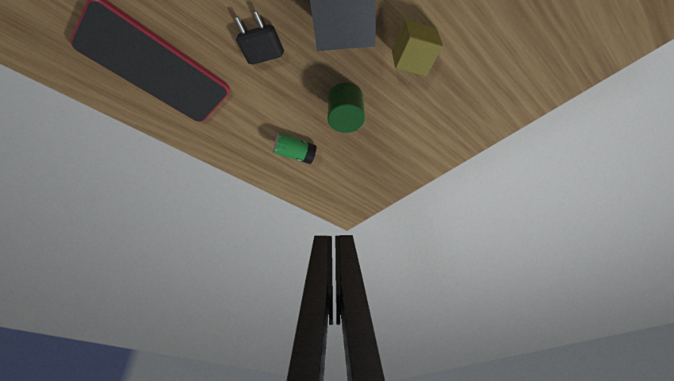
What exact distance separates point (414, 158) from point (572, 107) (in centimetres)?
120.7

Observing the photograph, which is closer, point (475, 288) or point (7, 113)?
point (7, 113)

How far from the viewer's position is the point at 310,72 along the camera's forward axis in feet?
1.248

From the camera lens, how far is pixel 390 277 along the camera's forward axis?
8.265 feet

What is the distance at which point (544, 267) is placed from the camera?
2.415 meters

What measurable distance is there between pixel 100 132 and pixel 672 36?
1691mm

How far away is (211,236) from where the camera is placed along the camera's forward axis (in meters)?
2.069

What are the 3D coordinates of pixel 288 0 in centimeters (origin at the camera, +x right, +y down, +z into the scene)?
(-4.4, -17.3, 32.2)

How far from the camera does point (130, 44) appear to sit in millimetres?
345

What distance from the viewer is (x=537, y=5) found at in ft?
1.072

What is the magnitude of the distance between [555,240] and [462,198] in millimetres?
789

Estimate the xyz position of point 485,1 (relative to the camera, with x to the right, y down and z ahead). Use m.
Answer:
(0.135, -0.173, 0.324)

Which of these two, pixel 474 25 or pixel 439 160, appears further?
pixel 439 160

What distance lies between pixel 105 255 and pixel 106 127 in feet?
3.929

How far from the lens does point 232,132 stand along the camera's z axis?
0.447 metres

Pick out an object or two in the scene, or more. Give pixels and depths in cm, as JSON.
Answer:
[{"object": "block", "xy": [343, 24], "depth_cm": 28.9}, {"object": "phone", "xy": [146, 60], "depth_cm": 35.9}, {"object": "charger", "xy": [258, 42], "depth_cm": 33.9}, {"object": "cube", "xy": [416, 48], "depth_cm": 32.4}, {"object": "battery", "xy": [294, 148], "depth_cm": 43.8}, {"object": "cylinder", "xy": [346, 108], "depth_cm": 36.9}]

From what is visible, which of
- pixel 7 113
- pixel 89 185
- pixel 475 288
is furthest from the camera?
pixel 475 288

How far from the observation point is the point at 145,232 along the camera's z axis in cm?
203.1
